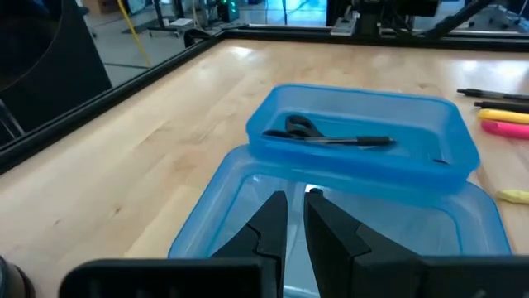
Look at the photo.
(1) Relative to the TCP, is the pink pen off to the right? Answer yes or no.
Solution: yes
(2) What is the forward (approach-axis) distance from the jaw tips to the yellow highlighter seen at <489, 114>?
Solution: roughly 24.7 centimetres
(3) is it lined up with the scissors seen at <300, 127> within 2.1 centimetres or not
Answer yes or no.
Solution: no
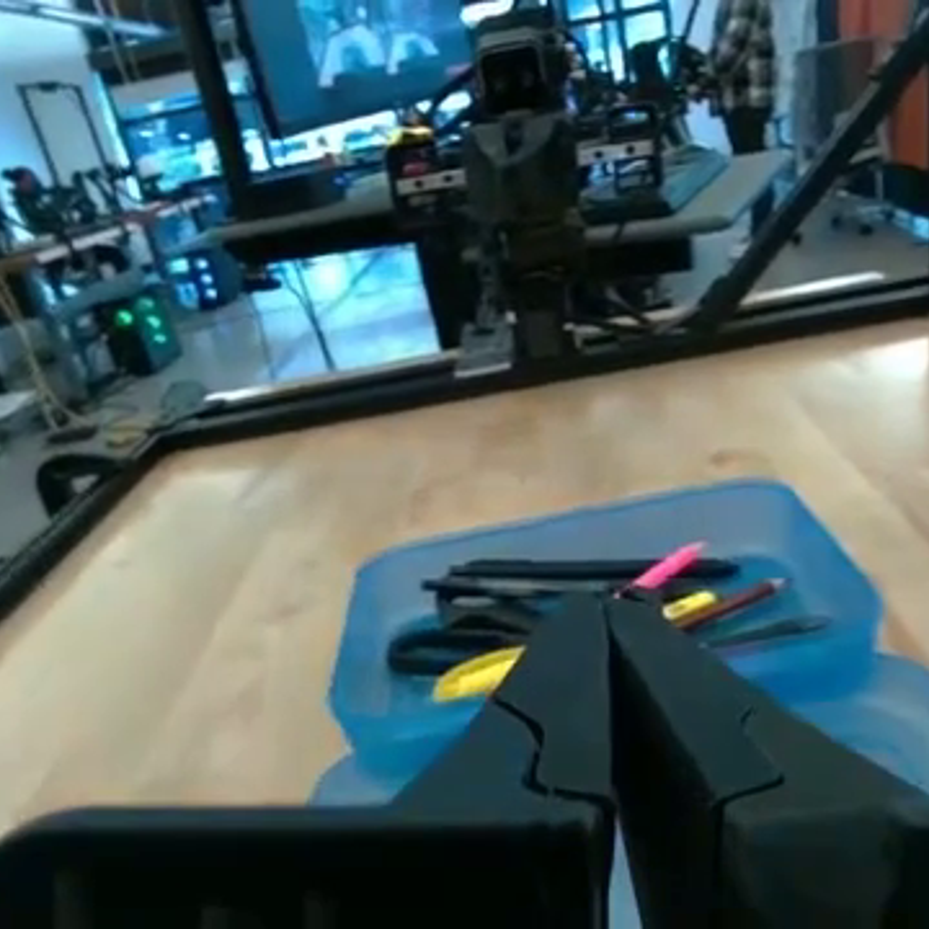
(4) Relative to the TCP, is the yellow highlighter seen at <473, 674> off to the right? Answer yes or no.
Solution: no
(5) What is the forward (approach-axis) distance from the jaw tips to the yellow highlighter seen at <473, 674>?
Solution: roughly 20.5 centimetres
